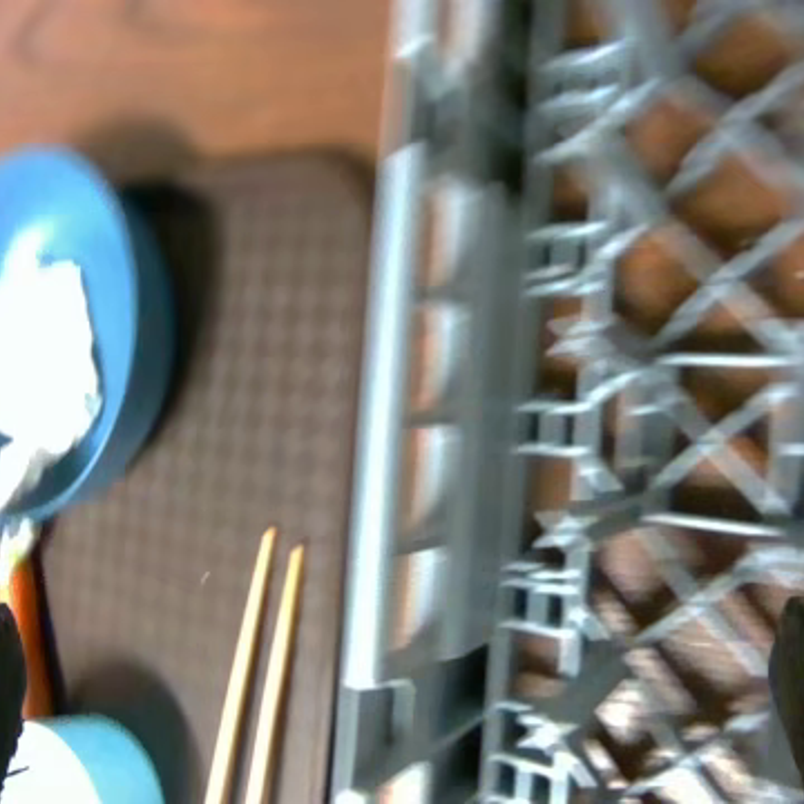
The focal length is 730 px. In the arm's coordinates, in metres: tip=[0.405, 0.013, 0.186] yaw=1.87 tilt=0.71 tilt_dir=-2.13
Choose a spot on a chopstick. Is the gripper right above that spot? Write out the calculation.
Chopstick: at (264, 740)
Going straight down, the gripper lands at: (662, 537)
Offset right in the image ≈ -0.181 m
Offset up in the image ≈ -0.105 m
Image right, in the arm's axes = (cos(yaw), sin(yaw)) = (cos(1.87), sin(1.87)) = (-0.295, 0.956)
Image up, in the arm's axes = (-sin(yaw), cos(yaw)) = (-0.956, -0.295)
Move = offset right × image right + offset up × image up = -0.181 × (-0.295, 0.956) + (-0.105) × (-0.956, -0.295) = (0.154, -0.142) m
New position = tip + move = (0.405, 0.013) + (0.154, -0.142) = (0.559, -0.129) m
Length of the move = √(0.154² + (-0.142)²) = 0.209 m
Lined up (within 0.02 m)? 0.209 ≥ 0.02, so no
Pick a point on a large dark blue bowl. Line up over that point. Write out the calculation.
Large dark blue bowl: at (41, 204)
Going straight down, the gripper lands at: (662, 537)
Offset right in the image ≈ -0.339 m
Offset up in the image ≈ 0.174 m
Image right, in the arm's axes = (cos(yaw), sin(yaw)) = (cos(1.87), sin(1.87)) = (-0.295, 0.956)
Image up, in the arm's axes = (-sin(yaw), cos(yaw)) = (-0.956, -0.295)
Move = offset right × image right + offset up × image up = -0.339 × (-0.295, 0.956) + 0.174 × (-0.956, -0.295) = (-0.066, -0.375) m
New position = tip + move = (0.405, 0.013) + (-0.066, -0.375) = (0.339, -0.362) m
Length of the move = √((-0.066)² + (-0.375)²) = 0.381 m
Already lined up (within 0.02 m)? 0.381 ≥ 0.02, so no
